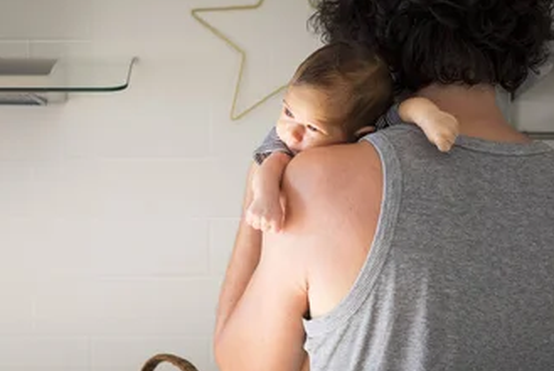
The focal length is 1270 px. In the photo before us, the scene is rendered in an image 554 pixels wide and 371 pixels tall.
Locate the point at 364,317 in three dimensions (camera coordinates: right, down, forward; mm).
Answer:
(90, 136, 1313)

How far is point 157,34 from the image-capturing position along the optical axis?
2.60m

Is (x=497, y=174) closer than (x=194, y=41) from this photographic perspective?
Yes

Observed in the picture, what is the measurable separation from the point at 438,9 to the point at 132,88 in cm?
126

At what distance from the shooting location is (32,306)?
8.52 feet

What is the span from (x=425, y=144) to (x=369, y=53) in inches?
6.2

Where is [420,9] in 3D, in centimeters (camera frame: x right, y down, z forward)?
(16, -20, 143)

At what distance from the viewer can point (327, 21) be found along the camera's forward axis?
153 centimetres

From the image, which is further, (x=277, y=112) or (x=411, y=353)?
(x=277, y=112)

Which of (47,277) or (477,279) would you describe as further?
(47,277)

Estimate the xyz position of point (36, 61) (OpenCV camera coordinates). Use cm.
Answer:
(-44, -23, 233)

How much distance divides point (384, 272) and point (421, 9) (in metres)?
0.31

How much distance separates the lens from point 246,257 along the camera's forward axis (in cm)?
157

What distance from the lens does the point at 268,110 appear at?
2613mm

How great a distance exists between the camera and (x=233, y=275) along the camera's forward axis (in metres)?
1.56

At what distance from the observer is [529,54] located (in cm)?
151

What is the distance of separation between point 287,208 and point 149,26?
131 centimetres

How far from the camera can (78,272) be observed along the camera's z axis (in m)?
2.60

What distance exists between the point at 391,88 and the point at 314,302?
0.95 ft

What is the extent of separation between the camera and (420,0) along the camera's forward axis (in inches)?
55.7

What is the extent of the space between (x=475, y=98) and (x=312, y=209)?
25 cm
